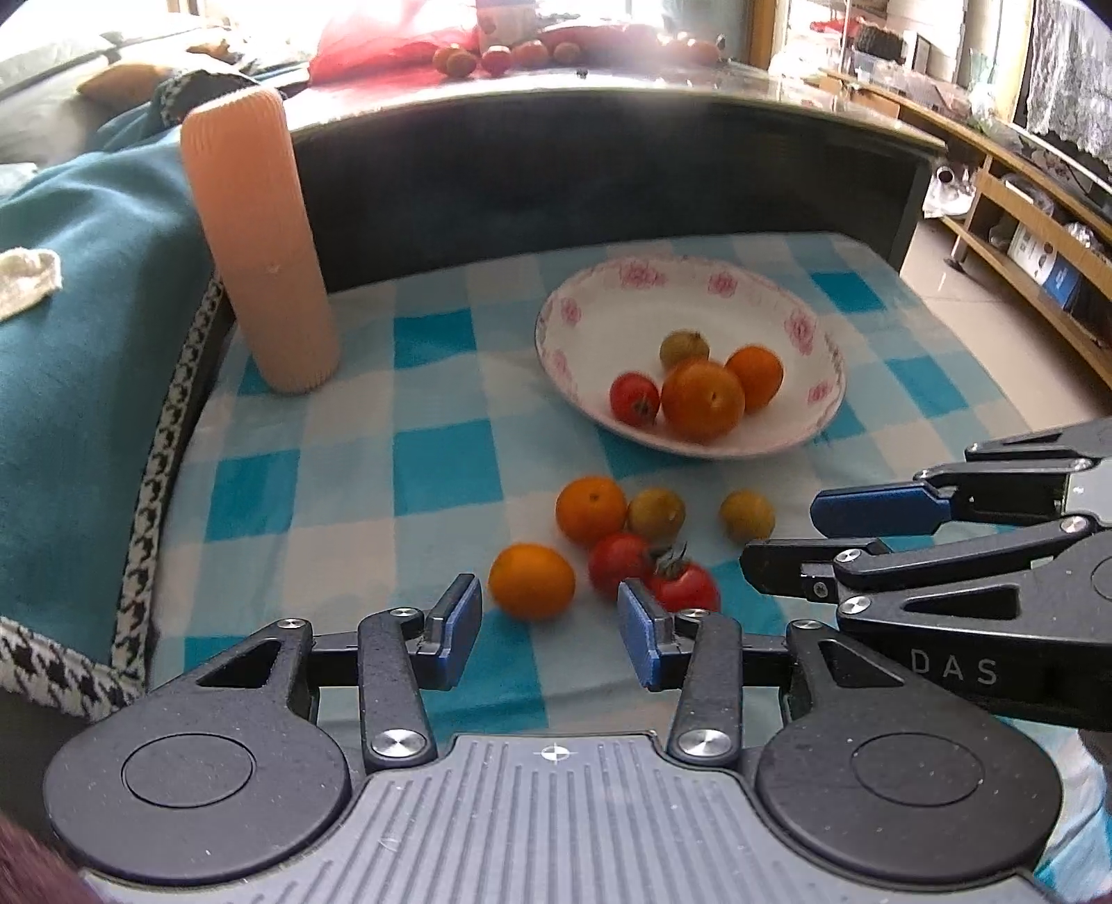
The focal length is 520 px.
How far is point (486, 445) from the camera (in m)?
0.267
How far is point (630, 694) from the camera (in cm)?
18.8
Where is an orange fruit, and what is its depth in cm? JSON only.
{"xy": [592, 503], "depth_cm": 21.8}
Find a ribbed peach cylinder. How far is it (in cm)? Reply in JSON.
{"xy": [237, 149], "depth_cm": 17.2}
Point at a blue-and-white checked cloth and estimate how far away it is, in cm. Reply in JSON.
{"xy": [330, 506], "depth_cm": 24.2}
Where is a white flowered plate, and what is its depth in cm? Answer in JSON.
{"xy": [604, 325], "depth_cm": 31.1}
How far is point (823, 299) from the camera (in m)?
0.349
